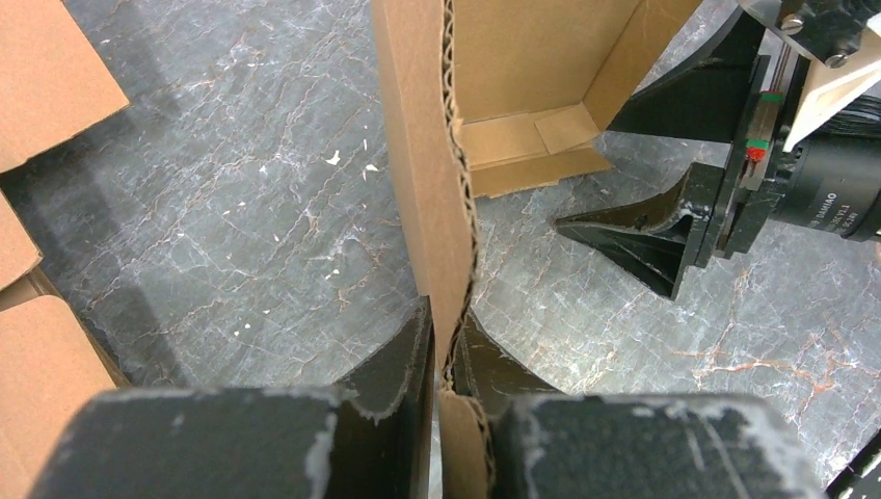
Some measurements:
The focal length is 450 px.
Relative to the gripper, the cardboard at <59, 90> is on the left.
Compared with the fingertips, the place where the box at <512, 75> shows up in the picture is higher.
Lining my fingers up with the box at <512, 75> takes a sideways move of 4.2cm to the right.
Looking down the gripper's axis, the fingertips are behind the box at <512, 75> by 16.8cm.
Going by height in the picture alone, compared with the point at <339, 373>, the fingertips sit higher.
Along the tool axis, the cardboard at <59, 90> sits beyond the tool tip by 13.4cm.
